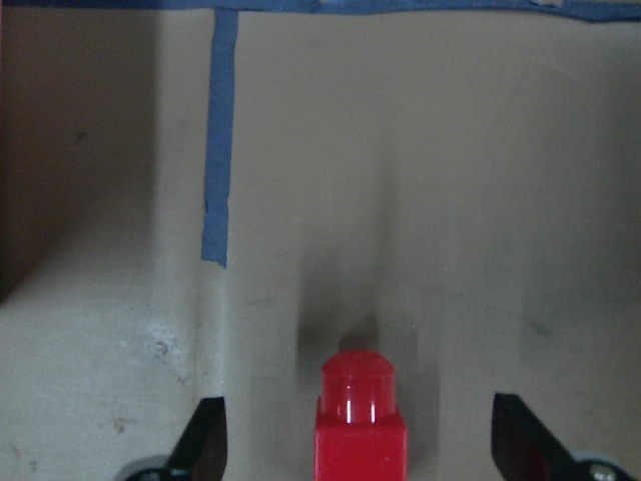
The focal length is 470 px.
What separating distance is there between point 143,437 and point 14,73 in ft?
0.510

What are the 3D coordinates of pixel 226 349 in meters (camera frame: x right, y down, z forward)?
(-0.039, 0.044, 0.188)

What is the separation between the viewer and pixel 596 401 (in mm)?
186

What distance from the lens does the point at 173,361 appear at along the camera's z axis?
0.188m

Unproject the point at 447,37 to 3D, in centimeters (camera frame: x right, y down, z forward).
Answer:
(4.9, -8.0, 18.3)

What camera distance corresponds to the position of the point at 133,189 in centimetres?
18.6

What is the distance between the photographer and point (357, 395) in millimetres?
163

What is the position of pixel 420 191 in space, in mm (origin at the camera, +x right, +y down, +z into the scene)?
(39, -19, 185)

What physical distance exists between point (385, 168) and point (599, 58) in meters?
0.094

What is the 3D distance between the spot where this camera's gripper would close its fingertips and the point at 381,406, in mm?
9

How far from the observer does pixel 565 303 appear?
0.185 meters

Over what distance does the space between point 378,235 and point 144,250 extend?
94 mm

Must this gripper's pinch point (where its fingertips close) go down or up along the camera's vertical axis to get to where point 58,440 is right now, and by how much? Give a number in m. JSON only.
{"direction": "down", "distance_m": 0.024}

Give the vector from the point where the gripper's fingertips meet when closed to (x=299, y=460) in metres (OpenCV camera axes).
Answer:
(-0.021, 0.031, 0.028)

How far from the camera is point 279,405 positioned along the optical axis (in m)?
0.188

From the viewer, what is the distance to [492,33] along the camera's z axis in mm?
182

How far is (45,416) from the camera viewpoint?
0.189 meters

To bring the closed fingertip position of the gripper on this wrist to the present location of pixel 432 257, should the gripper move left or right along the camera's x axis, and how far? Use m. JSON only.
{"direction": "right", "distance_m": 0.032}

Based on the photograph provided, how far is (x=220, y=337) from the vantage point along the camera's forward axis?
18.7 cm

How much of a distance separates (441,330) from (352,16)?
0.129 metres

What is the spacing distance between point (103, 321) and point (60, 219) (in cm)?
4.4

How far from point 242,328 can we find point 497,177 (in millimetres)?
117
